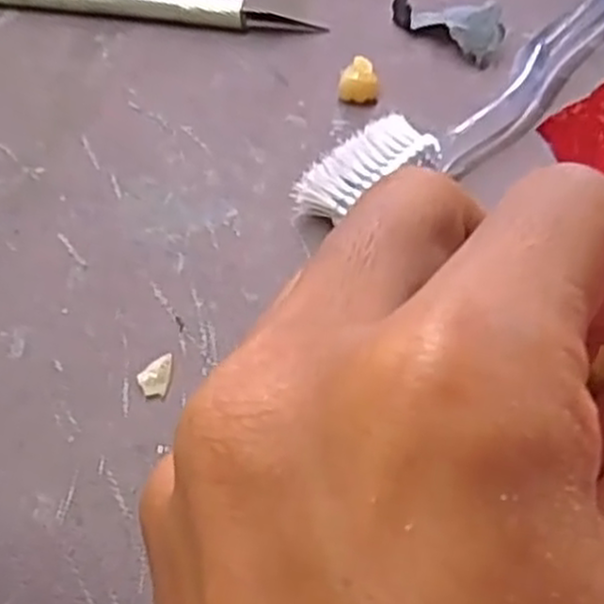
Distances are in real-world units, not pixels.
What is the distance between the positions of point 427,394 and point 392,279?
3.4 centimetres

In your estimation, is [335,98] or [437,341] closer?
[437,341]

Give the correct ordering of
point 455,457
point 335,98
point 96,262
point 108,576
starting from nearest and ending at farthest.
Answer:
point 455,457 < point 108,576 < point 96,262 < point 335,98

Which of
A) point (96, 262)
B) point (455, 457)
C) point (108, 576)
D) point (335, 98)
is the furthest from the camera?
point (335, 98)

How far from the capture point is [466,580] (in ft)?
0.212

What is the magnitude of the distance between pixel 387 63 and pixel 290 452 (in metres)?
0.186

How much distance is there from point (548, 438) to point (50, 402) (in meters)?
0.126

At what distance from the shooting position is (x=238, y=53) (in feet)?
0.813

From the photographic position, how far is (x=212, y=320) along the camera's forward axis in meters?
0.180

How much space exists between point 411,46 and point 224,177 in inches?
2.97

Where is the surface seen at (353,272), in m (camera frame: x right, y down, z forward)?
(0.007, -0.003, 0.101)

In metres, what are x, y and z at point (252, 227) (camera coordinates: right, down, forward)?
(-0.012, -0.017, 0.200)

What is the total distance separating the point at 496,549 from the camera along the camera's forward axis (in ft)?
0.215

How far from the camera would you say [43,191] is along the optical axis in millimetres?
212

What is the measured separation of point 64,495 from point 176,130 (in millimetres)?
113

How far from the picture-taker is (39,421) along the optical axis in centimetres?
16.4

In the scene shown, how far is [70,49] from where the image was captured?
25.3 cm

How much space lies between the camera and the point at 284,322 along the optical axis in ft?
0.310

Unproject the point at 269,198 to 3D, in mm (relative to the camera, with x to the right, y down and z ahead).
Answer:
(-8, -25, 207)

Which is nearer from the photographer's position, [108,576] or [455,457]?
[455,457]

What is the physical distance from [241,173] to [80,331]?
0.064 meters

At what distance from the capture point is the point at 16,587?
0.139m
